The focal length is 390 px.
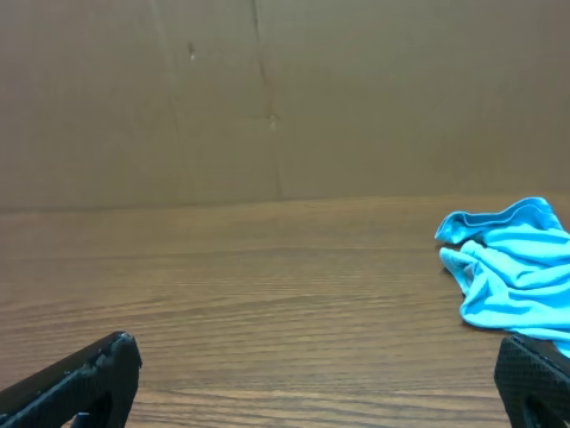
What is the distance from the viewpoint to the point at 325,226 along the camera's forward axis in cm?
54.8

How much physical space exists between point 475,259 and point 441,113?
0.856 ft

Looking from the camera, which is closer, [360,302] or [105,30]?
[360,302]

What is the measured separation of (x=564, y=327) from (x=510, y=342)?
11.46 inches

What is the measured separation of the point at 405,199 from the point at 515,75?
0.233m

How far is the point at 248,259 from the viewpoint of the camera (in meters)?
0.494

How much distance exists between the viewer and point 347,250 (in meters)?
0.485

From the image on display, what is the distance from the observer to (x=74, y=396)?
75 millimetres

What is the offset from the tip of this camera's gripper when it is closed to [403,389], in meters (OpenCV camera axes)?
(0.084, 0.102, 0.197)

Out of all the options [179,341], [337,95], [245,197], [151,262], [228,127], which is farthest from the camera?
[245,197]

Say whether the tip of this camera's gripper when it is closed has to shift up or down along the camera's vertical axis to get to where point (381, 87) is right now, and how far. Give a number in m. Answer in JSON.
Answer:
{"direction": "up", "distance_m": 0.217}

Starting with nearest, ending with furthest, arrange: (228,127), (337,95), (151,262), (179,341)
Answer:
(179,341) → (151,262) → (337,95) → (228,127)

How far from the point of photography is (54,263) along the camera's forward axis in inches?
21.57

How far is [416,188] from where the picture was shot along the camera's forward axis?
603 millimetres

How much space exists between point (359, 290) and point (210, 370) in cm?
16.8

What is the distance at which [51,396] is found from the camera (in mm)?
69

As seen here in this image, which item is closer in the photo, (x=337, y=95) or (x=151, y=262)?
(x=151, y=262)

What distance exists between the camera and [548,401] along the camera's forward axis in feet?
0.234

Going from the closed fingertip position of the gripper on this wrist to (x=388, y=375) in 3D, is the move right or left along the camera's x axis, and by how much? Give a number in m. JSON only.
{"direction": "right", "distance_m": 0.077}

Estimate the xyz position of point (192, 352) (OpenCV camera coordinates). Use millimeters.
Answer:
(-83, 127, 361)

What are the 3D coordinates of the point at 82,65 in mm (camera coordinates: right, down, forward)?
(-301, -221, 597)

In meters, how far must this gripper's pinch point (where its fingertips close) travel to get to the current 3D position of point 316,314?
0.299

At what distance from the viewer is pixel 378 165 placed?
59.7 centimetres

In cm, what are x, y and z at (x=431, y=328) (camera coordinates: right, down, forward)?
(13.5, 10.6, 34.4)

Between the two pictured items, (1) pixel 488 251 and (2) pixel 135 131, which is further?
(2) pixel 135 131

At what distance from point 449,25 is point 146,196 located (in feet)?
1.779

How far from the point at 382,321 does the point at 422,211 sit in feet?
0.806
